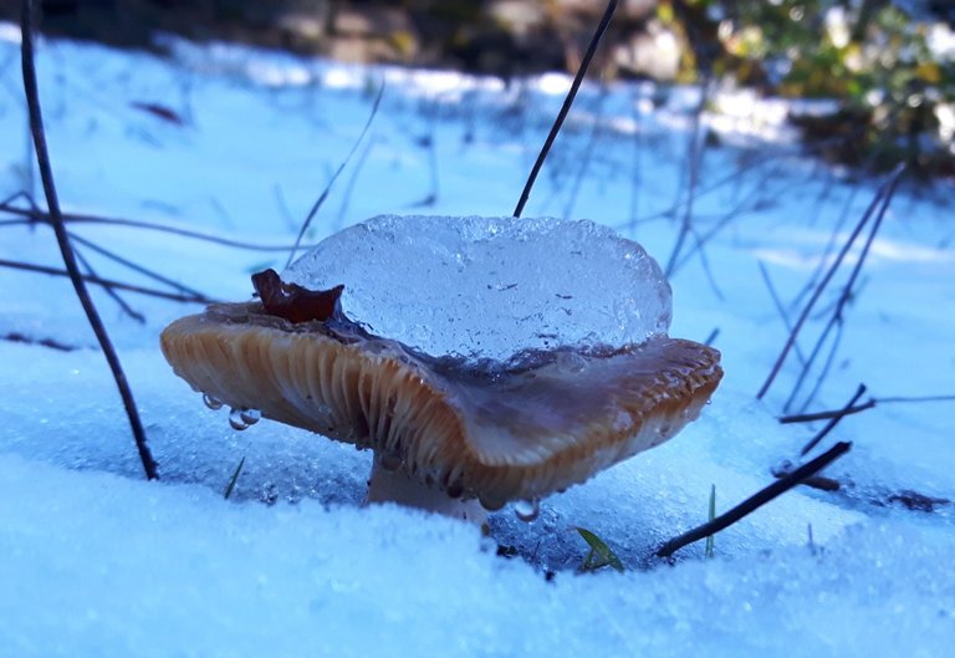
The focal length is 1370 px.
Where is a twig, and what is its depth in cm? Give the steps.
Position in the image: (841, 306)
Endpoints: (788, 408), (900, 167)
Size in pixels = sqrt((900 - 788)^2 + (408 - 167)^2) = 266 px
Real size ≈ 5.8 cm
Distance = focal length * real size / size in pixels = 1370 * 5.8 / 266 = 29.9 cm
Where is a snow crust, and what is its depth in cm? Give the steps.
Position in the image: (493, 282)
Endpoints: (287, 271), (668, 297)
Size in pixels = sqrt((668 - 287)^2 + (297 - 271)^2) = 382 px
Real size ≈ 5.4 cm
Distance = focal length * real size / size in pixels = 1370 * 5.4 / 382 = 19.4 cm
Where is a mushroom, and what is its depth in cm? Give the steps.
Position in the image: (445, 397)
Endpoints: (162, 347), (694, 417)
Size in pixels = sqrt((694 - 162)^2 + (417 - 347)^2) = 537 px
Real size ≈ 7.0 cm
Distance = focal length * real size / size in pixels = 1370 * 7.0 / 537 = 17.9 cm
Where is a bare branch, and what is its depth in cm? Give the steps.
Position in the image: (756, 499)
Endpoints: (659, 556), (851, 444)
Size in pixels = sqrt((851 - 659)^2 + (556 - 444)^2) = 222 px
Real size ≈ 3.0 cm
Distance = focal length * real size / size in pixels = 1370 * 3.0 / 222 = 18.5 cm
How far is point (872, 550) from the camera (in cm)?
18.4
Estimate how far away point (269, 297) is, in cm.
19.2
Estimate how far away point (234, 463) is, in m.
0.21
